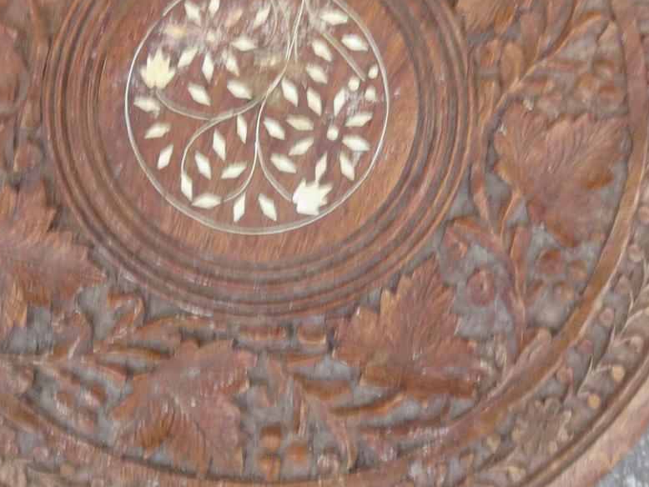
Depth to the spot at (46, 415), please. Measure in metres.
0.483 metres
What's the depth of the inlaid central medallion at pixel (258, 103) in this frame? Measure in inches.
18.9 inches
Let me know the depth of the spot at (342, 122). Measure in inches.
19.0 inches
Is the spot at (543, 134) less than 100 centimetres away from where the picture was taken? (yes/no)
yes
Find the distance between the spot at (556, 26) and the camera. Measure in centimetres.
48.8 centimetres
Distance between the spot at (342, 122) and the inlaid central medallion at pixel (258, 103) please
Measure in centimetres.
3.5 centimetres
